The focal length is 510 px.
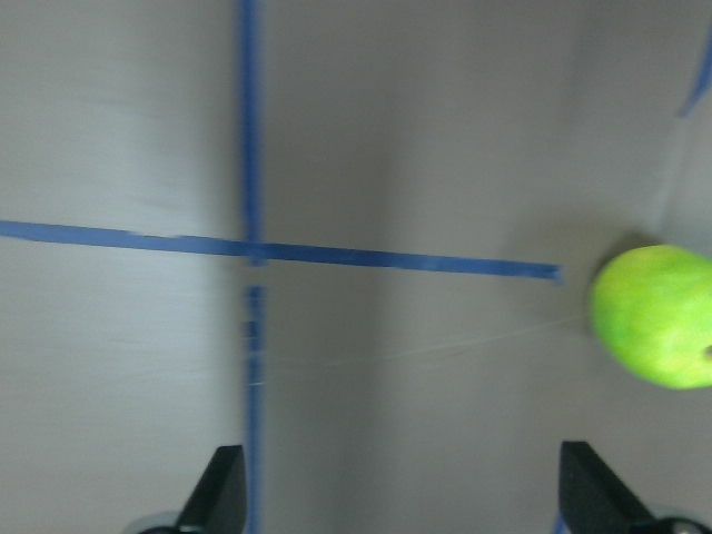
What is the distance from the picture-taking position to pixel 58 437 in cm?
36.1

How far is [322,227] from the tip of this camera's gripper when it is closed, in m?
0.176

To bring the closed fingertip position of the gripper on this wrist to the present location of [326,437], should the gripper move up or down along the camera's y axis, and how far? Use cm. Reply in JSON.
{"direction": "down", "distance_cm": 6.6}

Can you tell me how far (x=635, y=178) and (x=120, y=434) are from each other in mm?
381

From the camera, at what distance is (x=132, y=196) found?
298mm

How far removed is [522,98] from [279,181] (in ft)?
0.478

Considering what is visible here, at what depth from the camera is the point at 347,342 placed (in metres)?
0.344

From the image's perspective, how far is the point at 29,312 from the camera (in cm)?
32.3

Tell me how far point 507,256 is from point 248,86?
0.185 metres

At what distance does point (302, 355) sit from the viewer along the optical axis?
1.136 feet

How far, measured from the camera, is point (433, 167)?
0.990 feet

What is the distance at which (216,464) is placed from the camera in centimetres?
13.3

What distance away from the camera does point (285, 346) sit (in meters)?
0.343

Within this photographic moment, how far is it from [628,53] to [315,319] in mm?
240

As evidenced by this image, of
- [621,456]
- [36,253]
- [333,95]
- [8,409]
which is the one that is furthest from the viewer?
[621,456]

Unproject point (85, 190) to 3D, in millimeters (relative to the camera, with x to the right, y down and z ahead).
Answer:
(-158, -43, 295)

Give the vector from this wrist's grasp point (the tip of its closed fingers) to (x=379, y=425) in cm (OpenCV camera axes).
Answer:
(0.2, 5.7, 21.2)

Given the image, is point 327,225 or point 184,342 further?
point 184,342

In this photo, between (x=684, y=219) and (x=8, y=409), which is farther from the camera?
(x=8, y=409)

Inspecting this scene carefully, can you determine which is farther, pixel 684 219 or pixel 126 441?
pixel 126 441

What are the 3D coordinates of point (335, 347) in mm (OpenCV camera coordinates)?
(-17, 55, 345)

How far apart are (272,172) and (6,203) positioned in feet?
0.505

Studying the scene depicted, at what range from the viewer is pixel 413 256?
32.3 centimetres

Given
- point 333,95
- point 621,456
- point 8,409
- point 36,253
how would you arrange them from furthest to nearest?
point 621,456 → point 8,409 → point 36,253 → point 333,95

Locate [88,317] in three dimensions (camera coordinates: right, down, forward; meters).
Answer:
(-0.173, 0.033, 0.326)

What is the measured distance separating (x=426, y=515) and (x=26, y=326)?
32.1cm

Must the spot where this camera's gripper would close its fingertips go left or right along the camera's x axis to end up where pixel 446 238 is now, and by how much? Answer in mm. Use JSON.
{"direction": "right", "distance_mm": 41}
